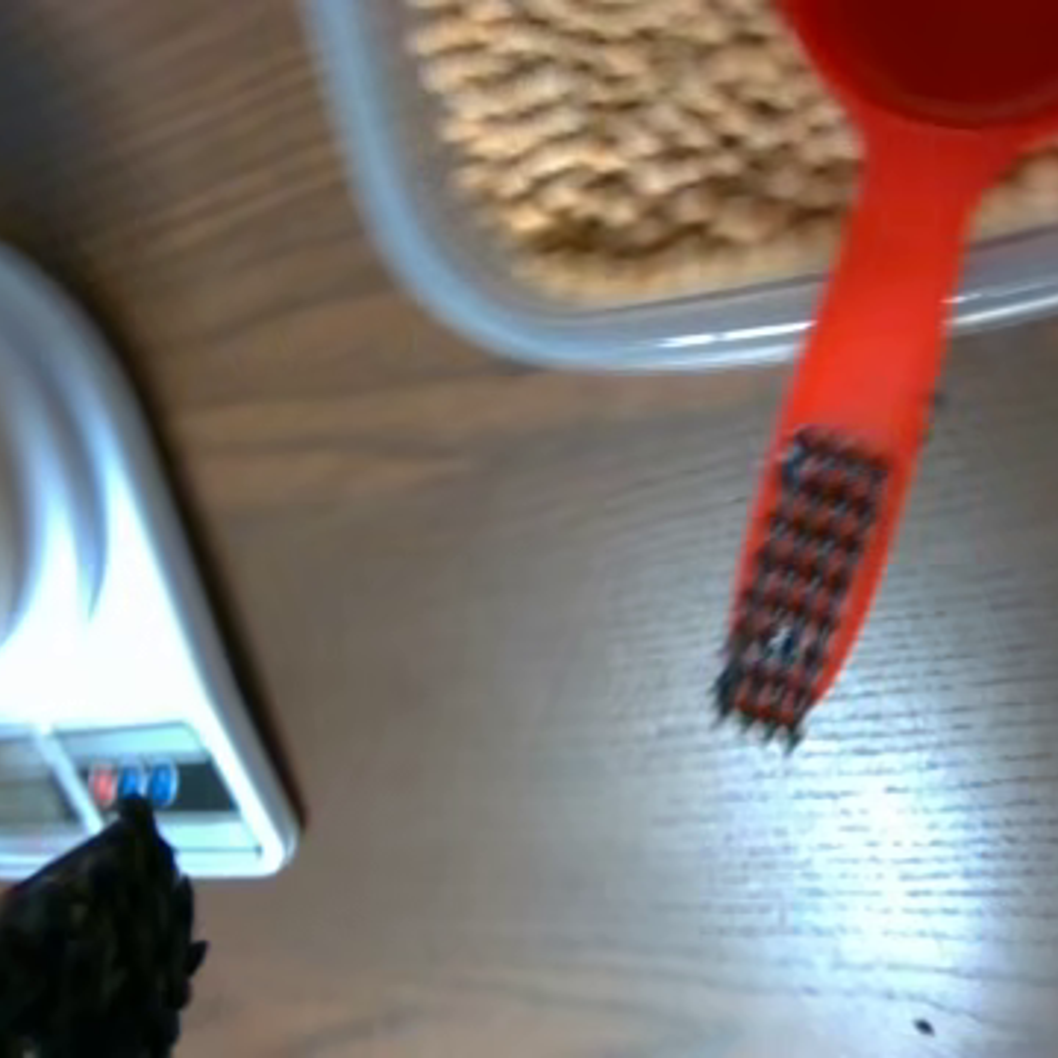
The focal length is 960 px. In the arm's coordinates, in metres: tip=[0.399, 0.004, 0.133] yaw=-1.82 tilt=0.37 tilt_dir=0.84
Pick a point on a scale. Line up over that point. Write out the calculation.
Scale: pixel (107, 718)
Spot straight below the gripper: (728, 646)
Gap right in the picture ~ -0.213 m
Gap up in the picture ~ -0.080 m
Picture right, in the arm's axes = (cos(yaw), sin(yaw)) = (cos(-1.82), sin(-1.82)) = (-0.247, -0.969)
Picture up, in the arm's axes = (-sin(yaw), cos(yaw)) = (0.969, -0.247)
Move = gap right * picture right + gap up * picture up = -0.213 * (-0.247, -0.969) + (-0.080) * (0.969, -0.247) = (-0.025, 0.226) m
New position = tip + move = (0.399, 0.004) + (-0.025, 0.226) = (0.374, 0.230) m
Length of the move = sqrt((-0.025)**2 + 0.226**2) = 0.227 m
Lined up before moving (within 0.02 m)? 0.227 >= 0.02, so no
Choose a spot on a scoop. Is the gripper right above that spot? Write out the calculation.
Scoop: pixel (968, 77)
Spot straight below the gripper: (728, 646)
Gap right in the picture ~ 0.029 m
Gap up in the picture ~ 0.086 m
Picture right, in the arm's axes = (cos(yaw), sin(yaw)) = (cos(-1.82), sin(-1.82)) = (-0.247, -0.969)
Picture up, in the arm's axes = (-sin(yaw), cos(yaw)) = (0.969, -0.247)
Move = gap right * picture right + gap up * picture up = 0.029 * (-0.247, -0.969) + 0.086 * (0.969, -0.247) = (0.076, -0.049) m
New position = tip + move = (0.399, 0.004) + (0.076, -0.049) = (0.475, -0.045) m
Length of the move = sqrt(0.076**2 + (-0.049)**2) = 0.090 m
Lined up (within 0.02 m)? 0.090 >= 0.02, so no
